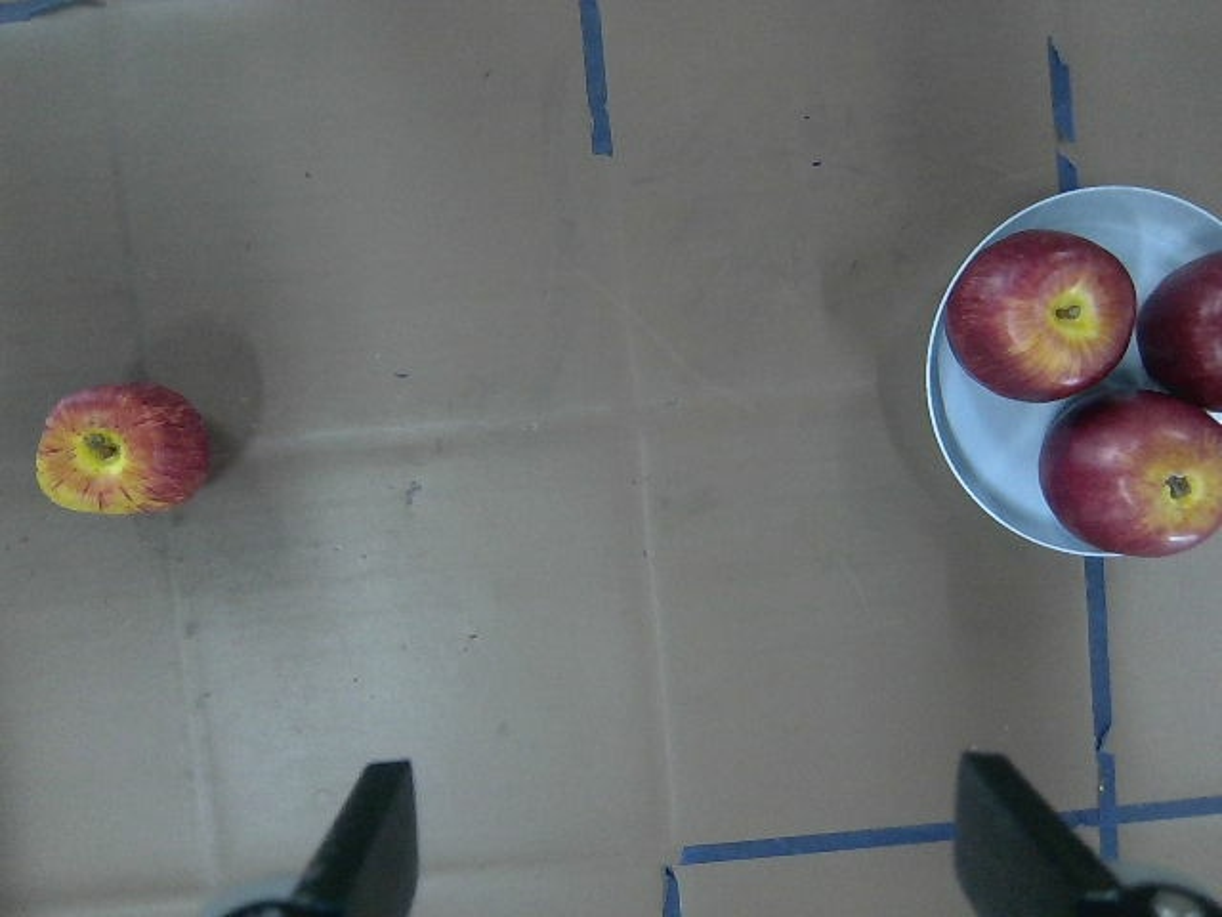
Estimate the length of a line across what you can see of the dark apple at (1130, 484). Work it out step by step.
Physical size ≈ 7.4 cm
Edges: (1130, 392), (1130, 554)
Size in pixels = 554 − 392 = 162 px
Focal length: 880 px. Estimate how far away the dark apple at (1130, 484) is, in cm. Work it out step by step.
Distance from the camera = focal length × physical size / size in pixels = 880 × 7.4 / 162 = 40.2 cm
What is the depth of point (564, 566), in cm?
46.0
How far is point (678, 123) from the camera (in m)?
0.448
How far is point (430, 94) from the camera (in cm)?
44.8
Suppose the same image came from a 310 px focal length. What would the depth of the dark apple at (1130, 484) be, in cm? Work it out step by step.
Distance from the camera = focal length × physical size / size in pixels = 310 × 7.4 / 162 = 14.2 cm
